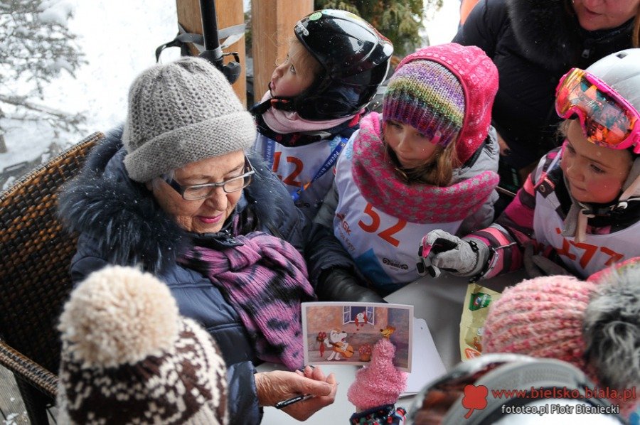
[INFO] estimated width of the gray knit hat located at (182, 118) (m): 0.2
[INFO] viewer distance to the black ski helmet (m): 1.8
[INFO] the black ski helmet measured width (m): 0.2
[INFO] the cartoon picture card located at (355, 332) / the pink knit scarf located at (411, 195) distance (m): 0.4
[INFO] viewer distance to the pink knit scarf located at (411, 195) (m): 1.7
